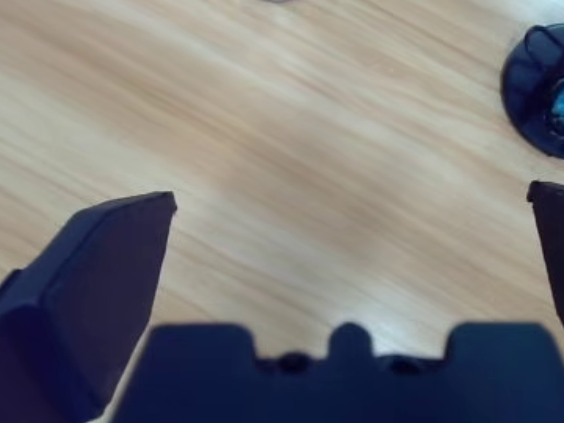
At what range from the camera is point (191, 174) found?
339 millimetres

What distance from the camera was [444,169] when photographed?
32.8 centimetres

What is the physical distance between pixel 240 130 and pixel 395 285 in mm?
156

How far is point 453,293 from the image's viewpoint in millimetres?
311

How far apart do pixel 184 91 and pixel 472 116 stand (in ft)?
0.698

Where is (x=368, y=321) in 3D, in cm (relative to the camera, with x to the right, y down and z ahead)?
(5.9, 7.5, 31.1)

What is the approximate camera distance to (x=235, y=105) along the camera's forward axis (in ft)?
1.140

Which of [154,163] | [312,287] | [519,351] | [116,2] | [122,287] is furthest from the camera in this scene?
[116,2]

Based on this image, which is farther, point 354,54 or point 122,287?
point 354,54

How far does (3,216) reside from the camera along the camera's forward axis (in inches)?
13.46

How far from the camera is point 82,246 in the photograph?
87mm

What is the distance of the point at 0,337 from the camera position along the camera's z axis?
2.84 inches

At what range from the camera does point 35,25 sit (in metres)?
0.369

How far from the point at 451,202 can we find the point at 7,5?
35.5 cm

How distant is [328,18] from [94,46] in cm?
17.1

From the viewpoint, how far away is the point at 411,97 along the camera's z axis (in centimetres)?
34.0

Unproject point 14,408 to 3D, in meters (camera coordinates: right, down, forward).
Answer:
(-0.039, 0.029, 0.075)

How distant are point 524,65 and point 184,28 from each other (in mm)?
256

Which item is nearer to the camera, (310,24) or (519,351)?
(519,351)

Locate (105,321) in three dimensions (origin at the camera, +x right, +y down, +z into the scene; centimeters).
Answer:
(-3.2, 2.0, 9.2)

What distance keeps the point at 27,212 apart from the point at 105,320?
28.5cm

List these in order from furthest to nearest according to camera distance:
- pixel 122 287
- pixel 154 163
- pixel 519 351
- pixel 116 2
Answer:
1. pixel 116 2
2. pixel 154 163
3. pixel 122 287
4. pixel 519 351
